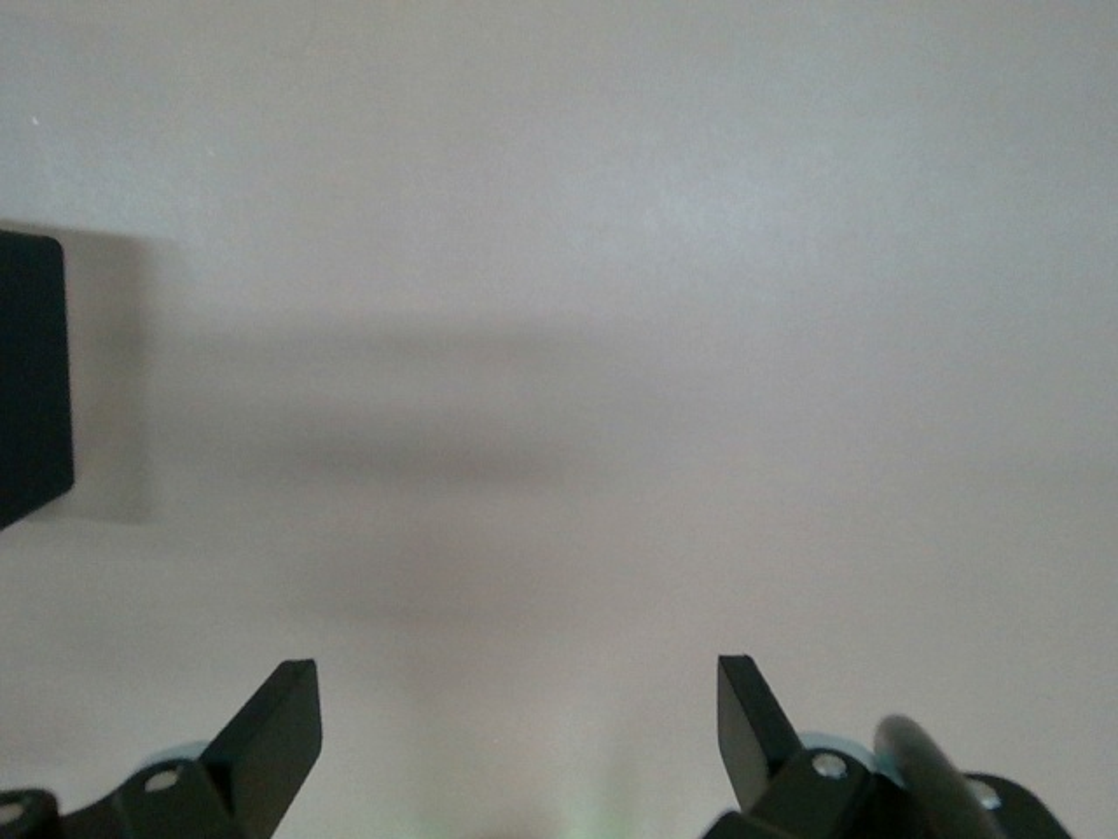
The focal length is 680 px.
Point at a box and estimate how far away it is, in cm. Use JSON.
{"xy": [30, 374], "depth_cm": 53.0}
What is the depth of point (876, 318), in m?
0.54
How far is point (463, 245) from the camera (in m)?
0.54
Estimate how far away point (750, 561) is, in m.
0.59
